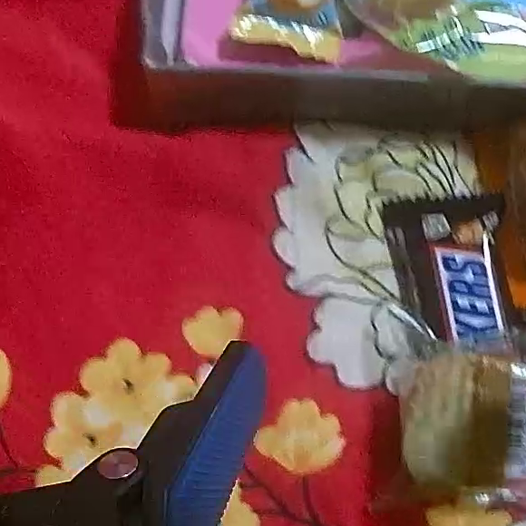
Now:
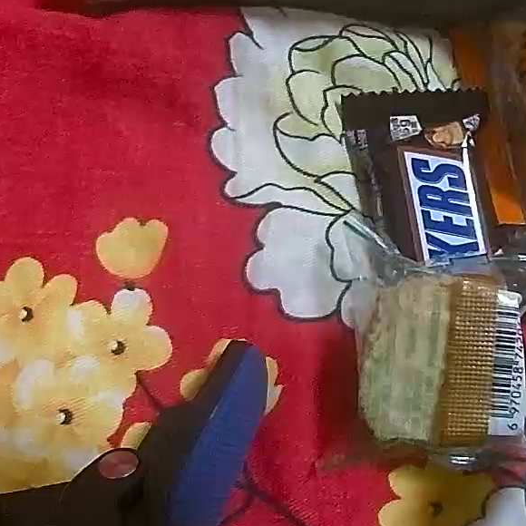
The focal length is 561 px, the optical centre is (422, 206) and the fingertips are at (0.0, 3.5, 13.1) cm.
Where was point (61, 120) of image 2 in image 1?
[145, 224]
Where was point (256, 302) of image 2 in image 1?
[316, 373]
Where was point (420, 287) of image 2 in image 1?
[450, 360]
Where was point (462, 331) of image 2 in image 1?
[483, 395]
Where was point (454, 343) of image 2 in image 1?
[478, 405]
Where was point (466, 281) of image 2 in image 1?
[487, 356]
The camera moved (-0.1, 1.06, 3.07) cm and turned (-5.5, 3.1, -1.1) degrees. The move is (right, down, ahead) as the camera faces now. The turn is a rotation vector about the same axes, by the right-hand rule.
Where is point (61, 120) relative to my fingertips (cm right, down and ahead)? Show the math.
In image 1: (145, 224)
Lens distortion: too large to triangulate
Estimated depth ≈ 11.5 cm
Right of the camera ≈ -8.8 cm
Down from the camera ≈ -2.1 cm
From the fingertips = (right, down, depth) − fingertips = (-8.8, -2.1, 11.5) − (0.0, 3.5, 13.1) = (-8.8, -5.6, -1.6) cm
Between the fingers? no
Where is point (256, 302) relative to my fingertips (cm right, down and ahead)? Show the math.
In image 1: (316, 373)
Lens distortion: small
Without the rotation = (316, 373) rotated by (5.5, -3.1, 1.1) degrees = (284, 315)
Parallax in x = 284 − 256 = 28 px
Pixels from centre = 284 − 422 = -138 px
Depth = (focal length × move right − pixels from centre × move ahead) / parallax = (561 × (-0.1) − (-138) × 3.07) / 28 = (-56.1 − (-423.66)) / 28 = 367.56 / 28 = 13.1 cm
Right of the camera = (x − centre x) × depth / focal length = (256 − 422) × 13.1 / 561 = -3.9 cm
Down from the camera = (y − centre y) × depth / focal length = (302 − 206) × 13.1 / 561 = 2.2 cm
From the fingertips = (right, down, depth) − fingertips = (-3.9, 2.2, 13.1) − (0.0, 3.5, 13.1) = (-3.9, -1.3, 0.0) cm
Between the fingers? maybe
